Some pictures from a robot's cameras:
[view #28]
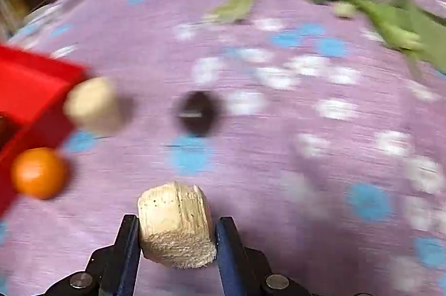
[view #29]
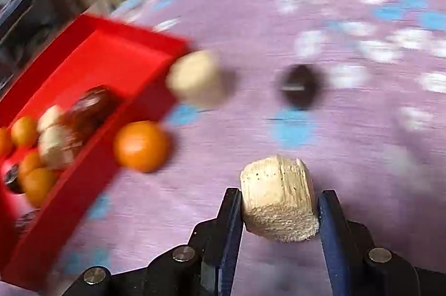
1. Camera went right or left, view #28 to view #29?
Left
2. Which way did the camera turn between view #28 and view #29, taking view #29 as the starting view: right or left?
Right
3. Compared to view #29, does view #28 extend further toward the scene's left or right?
Right
